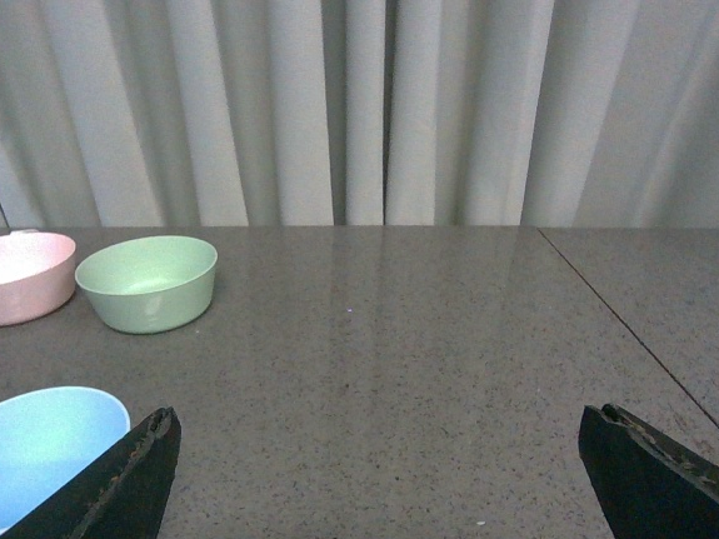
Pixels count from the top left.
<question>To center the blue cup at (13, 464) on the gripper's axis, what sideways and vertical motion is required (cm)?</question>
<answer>15.3 cm left, 10.8 cm down</answer>
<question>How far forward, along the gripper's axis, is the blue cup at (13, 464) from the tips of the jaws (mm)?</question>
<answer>84 mm</answer>
